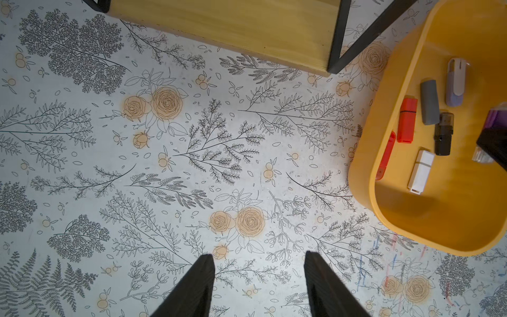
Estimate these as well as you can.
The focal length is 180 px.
- forward distance from the jaw tips along the approach axis to the red usb flash drive at column 409, row 106 (inches): 6.9
- Own-frame vertical fingertip shift toward the red usb flash drive at column 409, row 106: up
- the white flash drive at column 425, row 156 observed depth (inches): 9.4
- the white flash drive at column 425, row 156 horizontal side vs hand: right
- the red usb flash drive at column 409, row 106 lateral position vs fingertips (inches): 7.9 to the right
